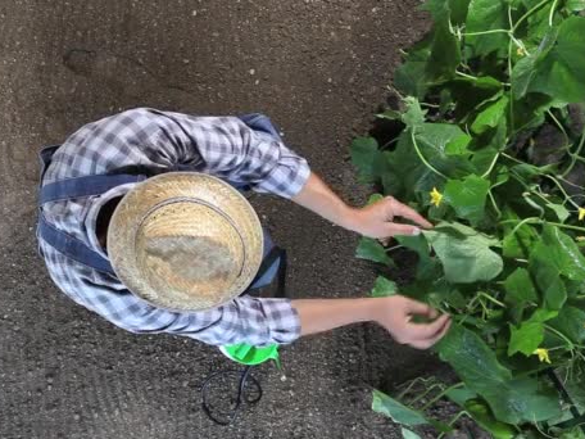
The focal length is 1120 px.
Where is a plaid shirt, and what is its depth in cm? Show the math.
Location: (162, 157)
Endpoints: (108, 118), (254, 344)
Apparent span = √((254 - 108)² + (344 - 118)²) = 269 px
True span ≈ 58.9 cm
Depth = focal length × true span / apparent span = 1120 × 58.9 / 269 = 245.2 cm
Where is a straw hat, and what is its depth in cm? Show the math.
Location: (185, 241)
Endpoints: (109, 232), (262, 250)
Apparent span = √((262 - 109)² + (250 - 232)²) = 154 px
True span ≈ 29.0 cm
Depth = focal length × true span / apparent span = 1120 × 29.0 / 154 = 210.9 cm
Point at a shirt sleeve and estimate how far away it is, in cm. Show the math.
Location: (228, 152)
Endpoints: (145, 109), (307, 177)
Apparent span = √((307 - 145)² + (177 - 109)²) = 176 px
True span ≈ 39.5 cm
Depth = focal length × true span / apparent span = 1120 × 39.5 / 176 = 251.4 cm
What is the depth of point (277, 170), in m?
2.62
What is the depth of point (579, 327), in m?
2.51
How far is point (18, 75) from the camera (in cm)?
348.1
